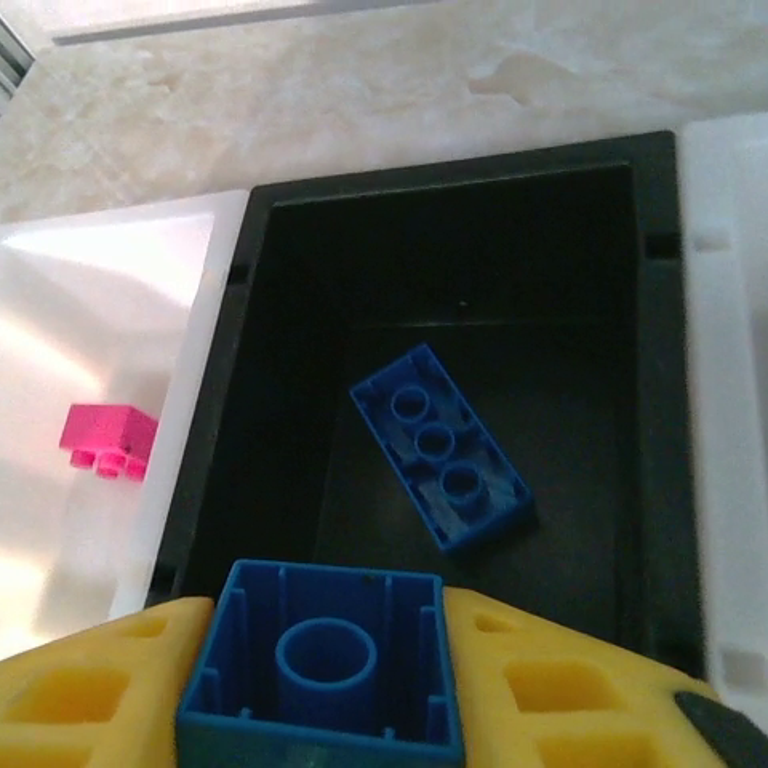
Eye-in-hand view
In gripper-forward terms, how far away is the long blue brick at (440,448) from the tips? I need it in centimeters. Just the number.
10.6

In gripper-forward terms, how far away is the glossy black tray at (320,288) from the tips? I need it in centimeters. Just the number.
14.7

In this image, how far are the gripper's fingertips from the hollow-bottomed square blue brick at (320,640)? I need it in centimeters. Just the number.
0.3

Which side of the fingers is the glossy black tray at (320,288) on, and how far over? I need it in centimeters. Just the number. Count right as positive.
+0.6

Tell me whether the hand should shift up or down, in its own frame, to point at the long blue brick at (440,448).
down

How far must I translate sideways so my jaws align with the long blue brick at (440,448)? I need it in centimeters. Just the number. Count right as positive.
+4.4

